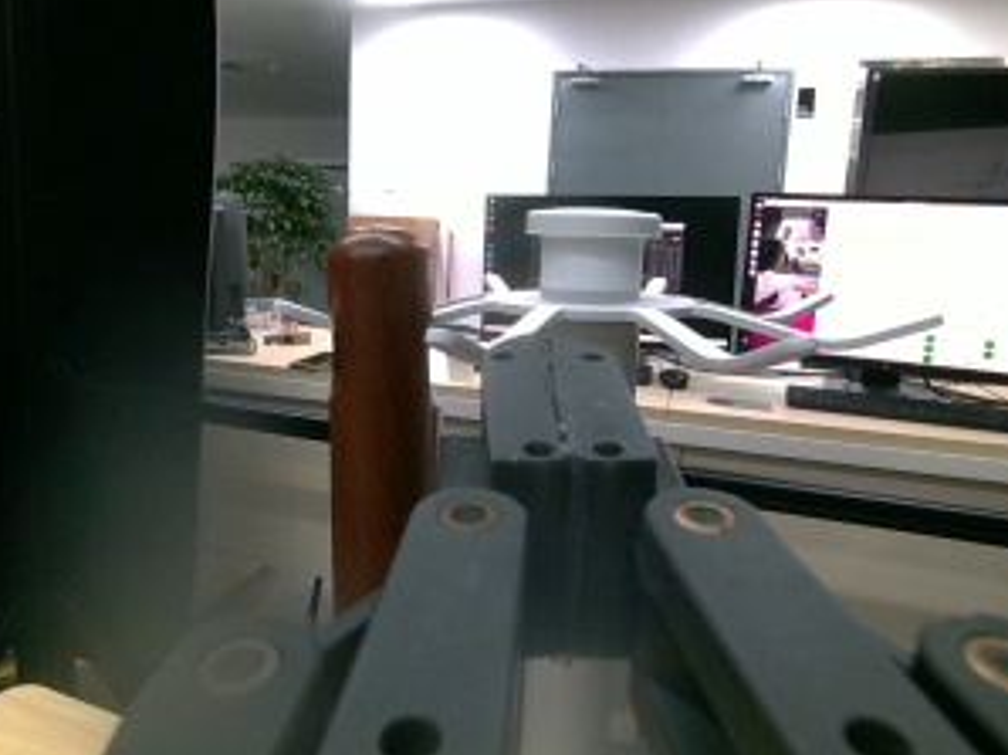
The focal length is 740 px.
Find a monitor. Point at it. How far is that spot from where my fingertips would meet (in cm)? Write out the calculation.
Where the fingertips would meet: at (533, 406), depth ≈ 11.2 cm
Monitor: at (972, 262), depth ≈ 140.2 cm
Forward = object depth - fingertip depth = 140.2 - 11.2 = 129.0 cm
Right of the fingertips ≈ 95.0 cm
Down from the fingertips ≈ -18.1 cm
Total distance = √(forward² + right² + down²) = √(129.0² + 95.0² + (-18.1)²) = 161.2 cm
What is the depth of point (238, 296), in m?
2.167
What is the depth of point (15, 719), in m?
0.607
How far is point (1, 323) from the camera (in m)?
1.370
